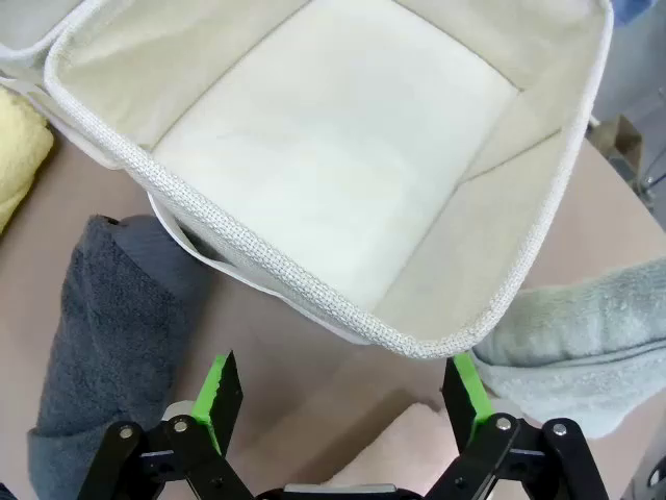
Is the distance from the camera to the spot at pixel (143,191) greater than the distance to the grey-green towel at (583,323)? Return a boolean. True
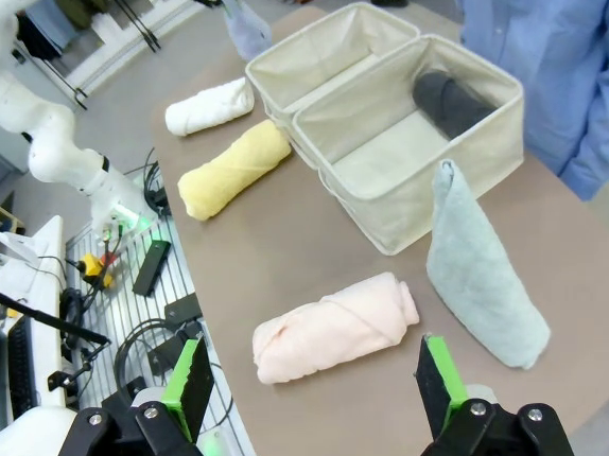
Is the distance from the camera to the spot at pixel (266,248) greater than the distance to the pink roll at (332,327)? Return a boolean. True
